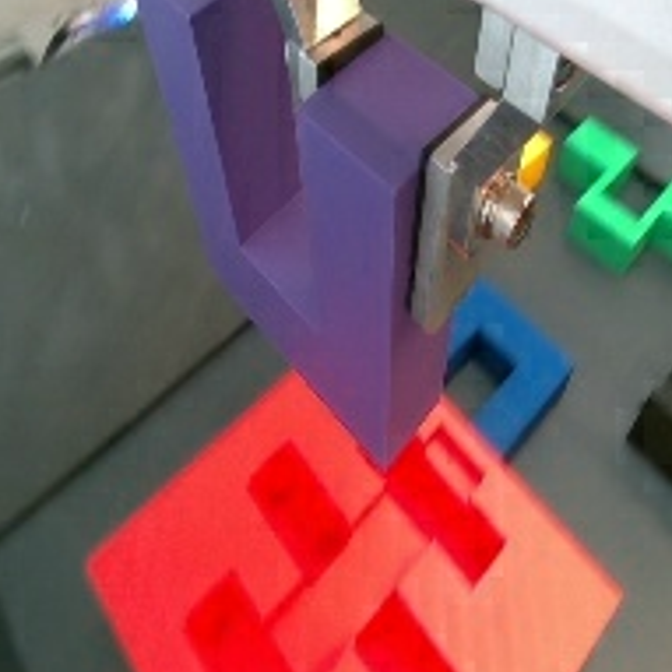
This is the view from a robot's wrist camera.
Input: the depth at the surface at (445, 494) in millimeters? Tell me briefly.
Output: I'd say 368 millimetres.
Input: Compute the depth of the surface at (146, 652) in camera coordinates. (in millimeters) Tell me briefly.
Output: It's 308 millimetres away.
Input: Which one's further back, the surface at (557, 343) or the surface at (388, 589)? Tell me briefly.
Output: The surface at (557, 343) is further.
